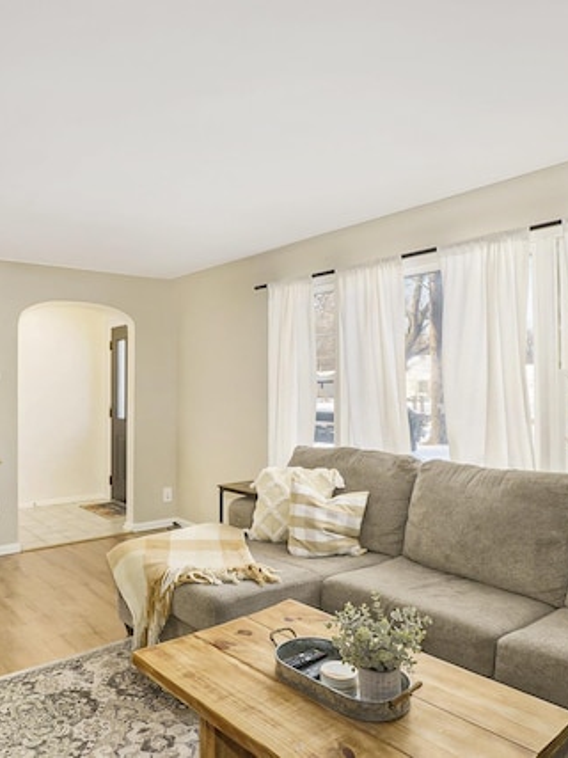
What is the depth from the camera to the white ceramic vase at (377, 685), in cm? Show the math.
Edge pixels: (357, 685), (403, 685)
Actual size parallel to the image plane ≈ 12.5 cm
Size in the image = 403 - 357 = 46 px
Focal length ≈ 590 px
Depth = focal length × actual size / size in the image = 590 × 12.5 / 46 = 160.3 cm
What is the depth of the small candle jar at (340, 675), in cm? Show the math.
Edge pixels: (319, 668), (358, 685)
Actual size parallel to the image plane ≈ 11.9 cm
Size in the image = √((358 - 319)² + (685 - 668)²) = 43 px
Depth = focal length × actual size / size in the image = 590 × 11.9 / 43 = 163.3 cm
